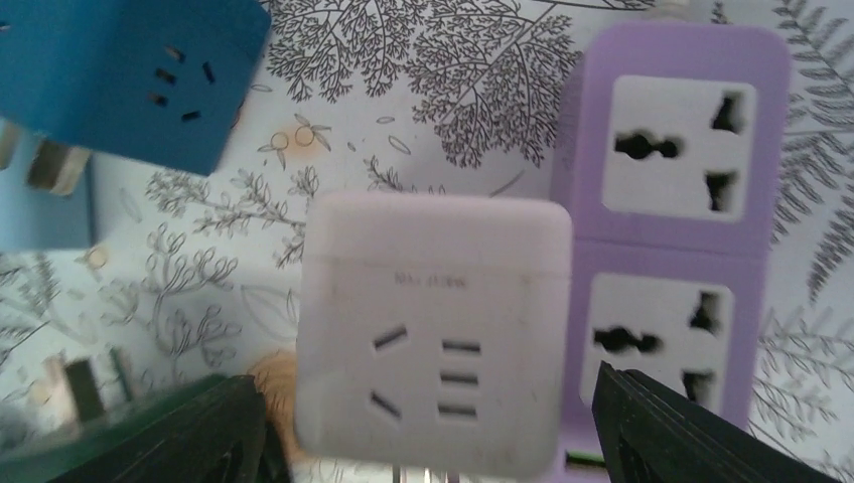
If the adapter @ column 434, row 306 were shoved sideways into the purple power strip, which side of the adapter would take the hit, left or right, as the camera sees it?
Right.

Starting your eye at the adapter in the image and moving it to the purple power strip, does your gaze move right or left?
Right.

